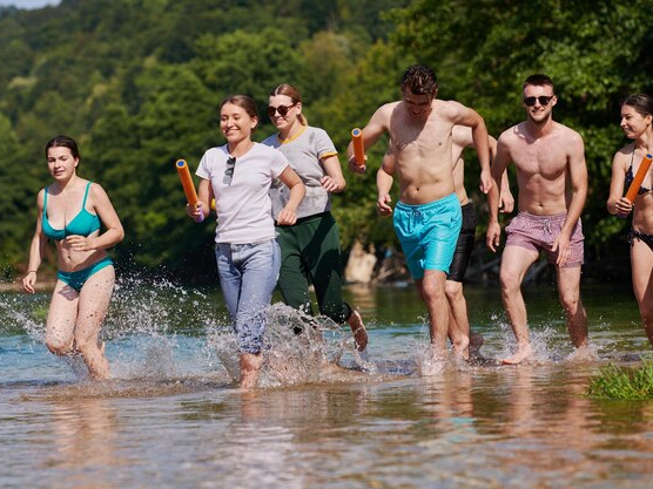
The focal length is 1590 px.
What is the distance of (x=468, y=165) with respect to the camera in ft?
128

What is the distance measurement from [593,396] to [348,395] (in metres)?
1.74

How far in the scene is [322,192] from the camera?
476 inches

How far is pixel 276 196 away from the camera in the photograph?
12.1 meters

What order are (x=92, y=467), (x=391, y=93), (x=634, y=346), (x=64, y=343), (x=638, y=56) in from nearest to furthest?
(x=92, y=467) → (x=64, y=343) → (x=634, y=346) → (x=638, y=56) → (x=391, y=93)

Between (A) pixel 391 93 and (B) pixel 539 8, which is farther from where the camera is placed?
(A) pixel 391 93

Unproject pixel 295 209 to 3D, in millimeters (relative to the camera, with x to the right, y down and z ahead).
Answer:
(-219, -248, 11179)

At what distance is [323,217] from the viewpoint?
40.1 ft

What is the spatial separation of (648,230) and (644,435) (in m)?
4.79

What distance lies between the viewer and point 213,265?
60.0m

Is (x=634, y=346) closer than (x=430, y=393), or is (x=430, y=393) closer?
(x=430, y=393)

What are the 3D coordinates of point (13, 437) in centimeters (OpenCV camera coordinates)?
(-172, 106, 873)

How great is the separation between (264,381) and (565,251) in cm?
256

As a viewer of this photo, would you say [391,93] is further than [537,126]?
Yes

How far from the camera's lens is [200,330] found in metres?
20.6

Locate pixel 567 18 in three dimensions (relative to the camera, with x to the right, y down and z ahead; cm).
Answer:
(566, -531, 3734)

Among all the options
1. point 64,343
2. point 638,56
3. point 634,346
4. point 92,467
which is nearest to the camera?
point 92,467

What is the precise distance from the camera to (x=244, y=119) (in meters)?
11.1

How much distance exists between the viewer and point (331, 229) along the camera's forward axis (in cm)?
1228

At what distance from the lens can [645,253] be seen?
12.3 meters

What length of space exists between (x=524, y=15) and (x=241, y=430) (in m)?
30.6

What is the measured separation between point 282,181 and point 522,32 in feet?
88.0

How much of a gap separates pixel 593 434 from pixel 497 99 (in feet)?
107
